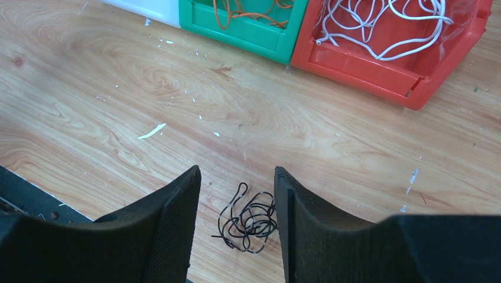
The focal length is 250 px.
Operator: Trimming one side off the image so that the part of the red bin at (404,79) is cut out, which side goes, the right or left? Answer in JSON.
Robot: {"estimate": "right"}
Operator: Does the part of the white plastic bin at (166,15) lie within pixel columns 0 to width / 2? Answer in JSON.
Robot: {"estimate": "yes"}
